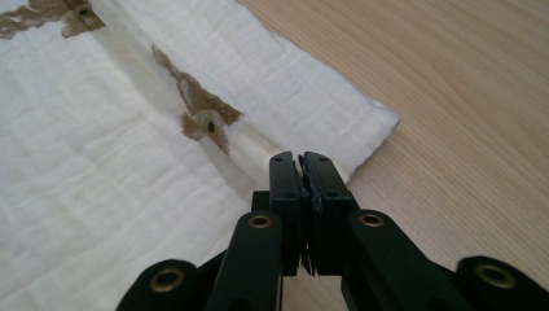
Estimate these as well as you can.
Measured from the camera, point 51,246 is 12.0 centimetres away.
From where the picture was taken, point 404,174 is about 14.2 centimetres away.
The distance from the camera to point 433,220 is 13.1 centimetres.
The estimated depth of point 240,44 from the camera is 17.3 centimetres.
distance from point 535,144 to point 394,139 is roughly 7.8 centimetres
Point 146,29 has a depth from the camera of 17.2 centimetres.
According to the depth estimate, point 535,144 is 15.3 centimetres from the camera.
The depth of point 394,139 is 15.1 centimetres.
